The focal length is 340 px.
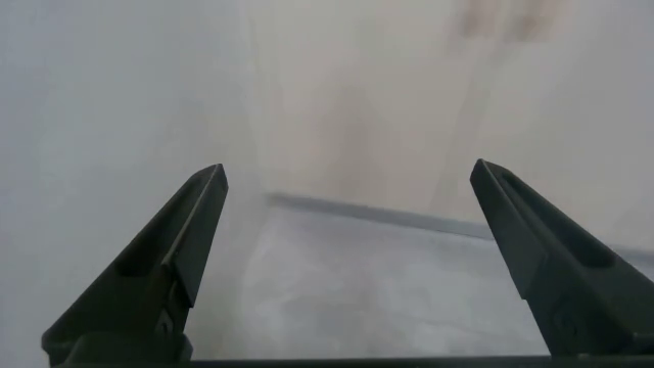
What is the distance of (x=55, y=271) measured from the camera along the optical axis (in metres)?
0.324

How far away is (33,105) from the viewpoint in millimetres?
277

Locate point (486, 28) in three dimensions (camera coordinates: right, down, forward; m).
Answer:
(0.255, -0.255, 0.502)

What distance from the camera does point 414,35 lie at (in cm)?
53.2

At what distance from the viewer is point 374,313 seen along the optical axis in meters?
0.755

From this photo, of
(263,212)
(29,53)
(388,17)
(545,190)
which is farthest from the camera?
(263,212)

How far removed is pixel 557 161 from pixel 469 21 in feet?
1.099

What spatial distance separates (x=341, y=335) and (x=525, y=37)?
0.659 meters

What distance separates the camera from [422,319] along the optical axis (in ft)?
2.435

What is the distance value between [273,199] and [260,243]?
124mm

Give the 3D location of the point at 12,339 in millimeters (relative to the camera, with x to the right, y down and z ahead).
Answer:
(-284, 135, 297)

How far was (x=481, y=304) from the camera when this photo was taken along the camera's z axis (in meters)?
0.766

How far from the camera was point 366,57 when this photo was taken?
1.888 ft

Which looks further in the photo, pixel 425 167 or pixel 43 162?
pixel 425 167

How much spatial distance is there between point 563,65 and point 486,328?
549 millimetres

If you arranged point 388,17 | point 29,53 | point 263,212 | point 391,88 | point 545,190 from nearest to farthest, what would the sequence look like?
point 29,53
point 388,17
point 391,88
point 545,190
point 263,212

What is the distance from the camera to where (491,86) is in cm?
56.3

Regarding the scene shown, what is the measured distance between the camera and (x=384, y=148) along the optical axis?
0.700m

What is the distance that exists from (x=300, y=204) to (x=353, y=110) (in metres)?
0.378

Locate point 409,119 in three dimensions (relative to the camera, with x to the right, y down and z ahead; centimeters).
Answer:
(16.7, -14.1, 64.0)

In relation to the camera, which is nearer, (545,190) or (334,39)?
(334,39)

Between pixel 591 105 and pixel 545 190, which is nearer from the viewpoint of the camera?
pixel 591 105

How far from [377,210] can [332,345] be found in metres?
0.330
